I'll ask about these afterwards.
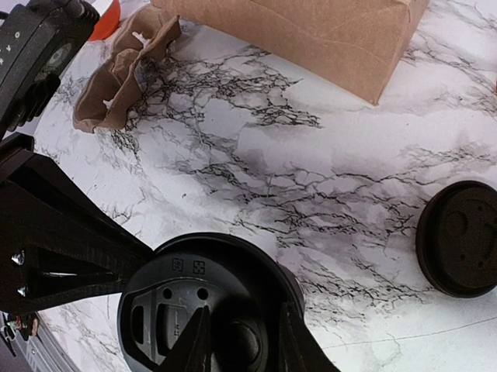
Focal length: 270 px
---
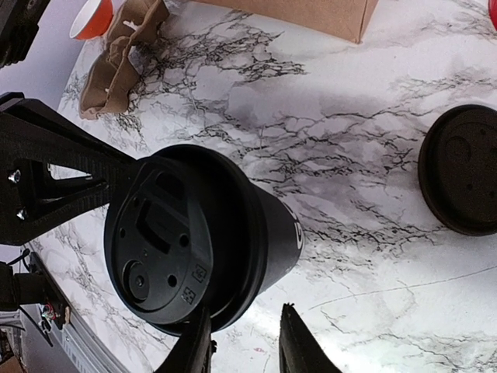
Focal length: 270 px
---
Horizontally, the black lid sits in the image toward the right.
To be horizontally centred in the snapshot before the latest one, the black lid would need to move left.
